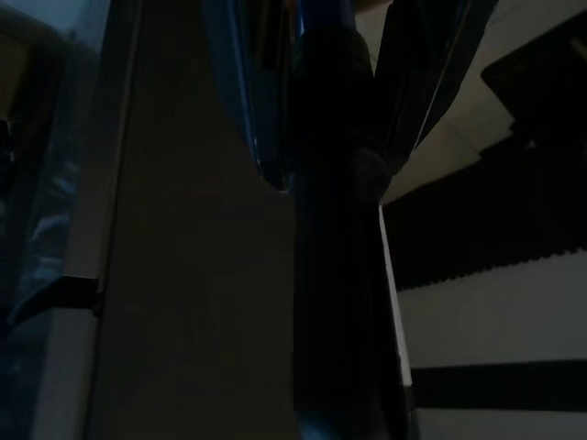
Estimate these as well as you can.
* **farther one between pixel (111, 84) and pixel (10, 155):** pixel (10, 155)
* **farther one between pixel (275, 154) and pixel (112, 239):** pixel (112, 239)
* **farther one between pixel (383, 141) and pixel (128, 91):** pixel (128, 91)
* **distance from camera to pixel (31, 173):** 0.918 meters
